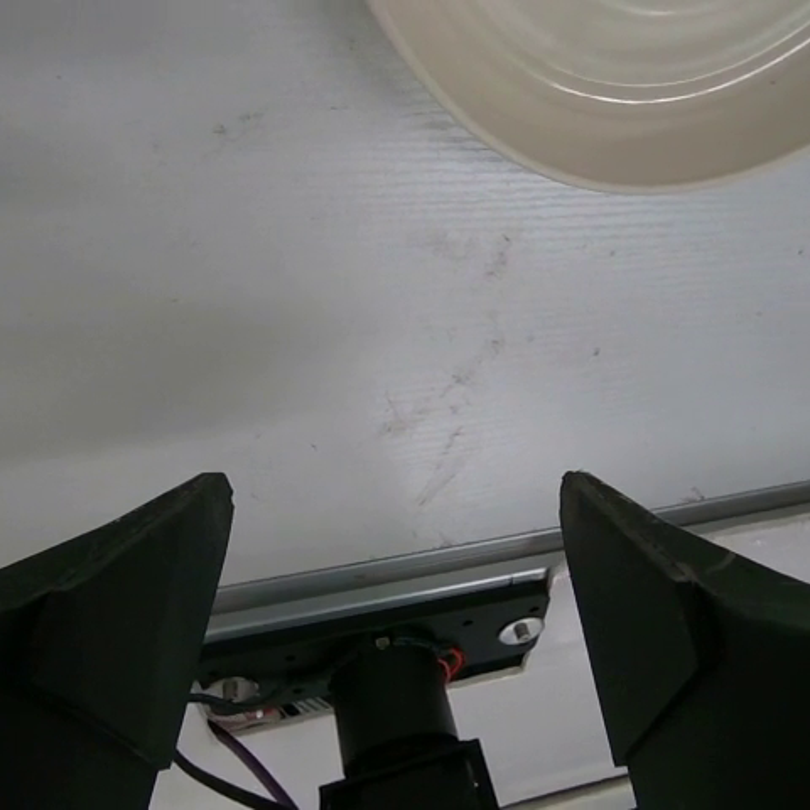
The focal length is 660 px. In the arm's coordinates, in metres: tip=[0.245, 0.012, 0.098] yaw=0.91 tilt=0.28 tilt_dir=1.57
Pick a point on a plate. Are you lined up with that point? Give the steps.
Plate: at (604, 93)
Going straight down, the gripper lands at: (338, 288)
Gap right in the image ≈ 0.080 m
Gap up in the image ≈ 0.055 m
Image right, in the arm's axes = (cos(yaw), sin(yaw)) = (cos(0.91), sin(0.91)) = (0.614, 0.790)
Image up, in the arm's axes = (-sin(yaw), cos(yaw)) = (-0.790, 0.614)
Move = gap right * image right + gap up * image up = 0.080 * (0.614, 0.790) + 0.055 * (-0.790, 0.614) = (0.006, 0.097) m
New position = tip + move = (0.245, 0.012) + (0.006, 0.097) = (0.251, 0.109) m
Length of the move = sqrt(0.006^2 + 0.097^2) = 0.097 m
Lined up (within 0.02 m)? 0.097 >= 0.02, so no
